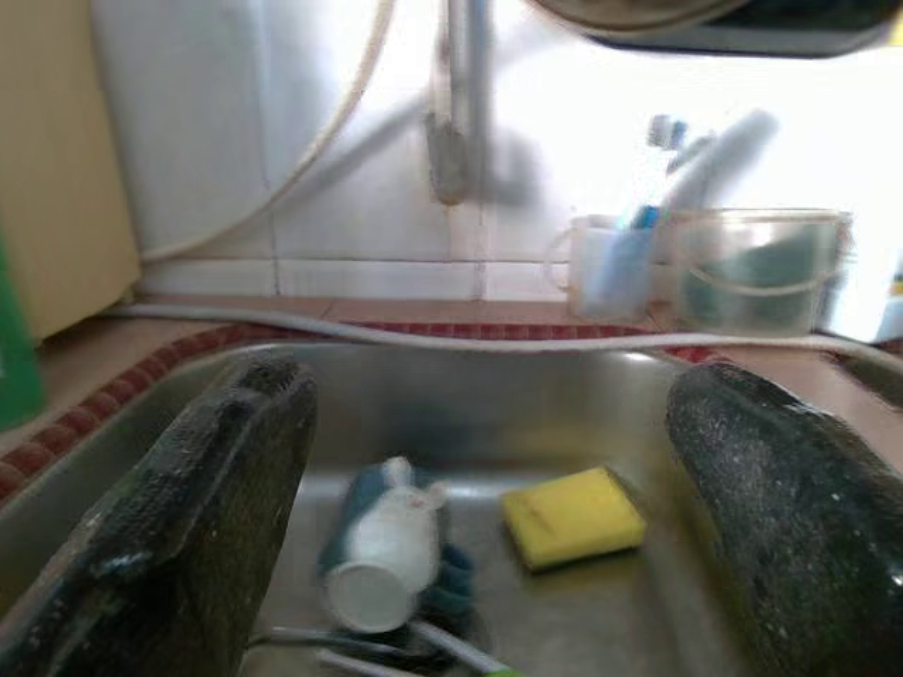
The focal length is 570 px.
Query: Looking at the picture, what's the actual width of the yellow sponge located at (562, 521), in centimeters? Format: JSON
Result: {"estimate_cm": 6.6}
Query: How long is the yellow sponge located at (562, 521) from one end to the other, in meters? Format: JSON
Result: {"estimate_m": 0.096}
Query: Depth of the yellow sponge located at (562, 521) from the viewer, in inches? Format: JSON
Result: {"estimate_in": 17.3}
